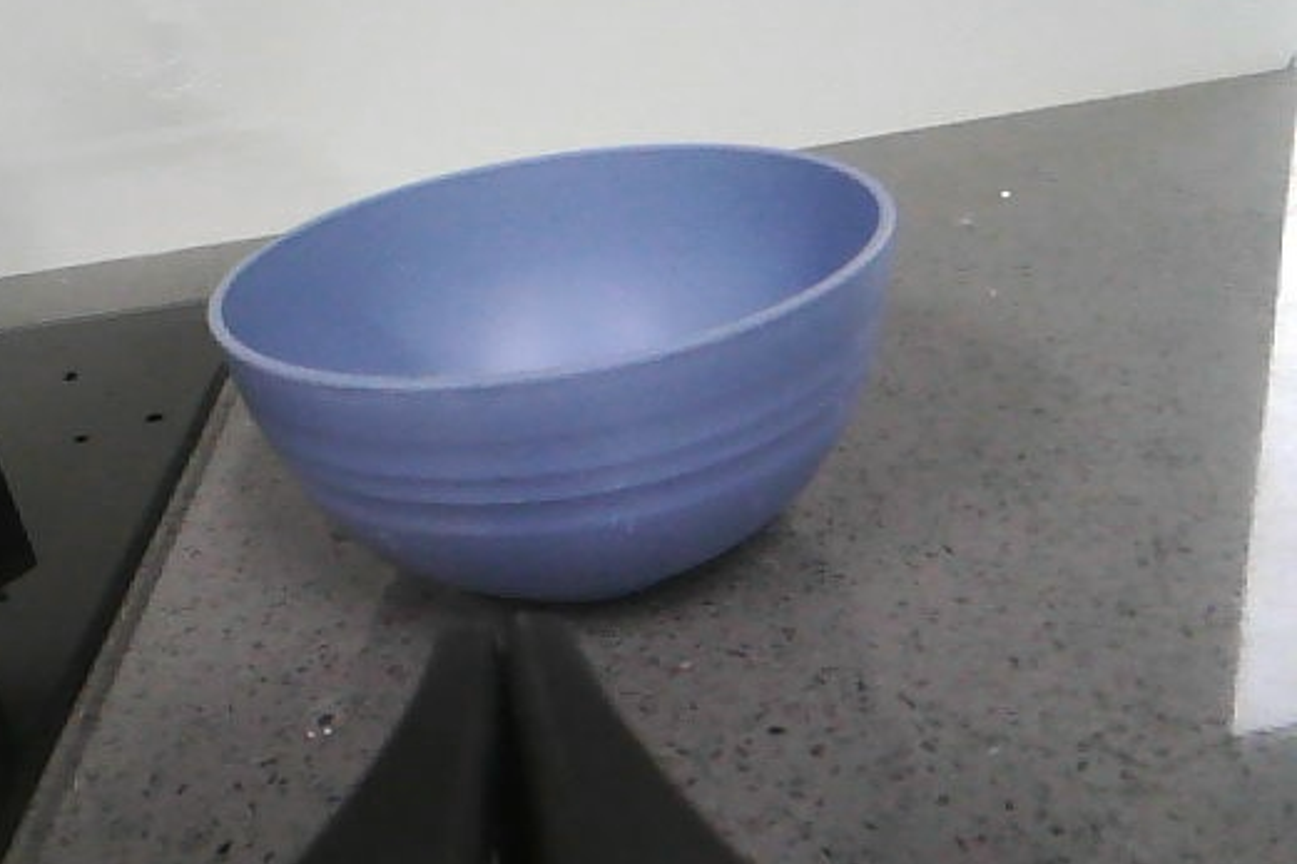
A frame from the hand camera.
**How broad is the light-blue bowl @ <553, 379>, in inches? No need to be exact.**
Approximately 5 in.

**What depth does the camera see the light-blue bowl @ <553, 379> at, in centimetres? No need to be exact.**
Approximately 20 cm.

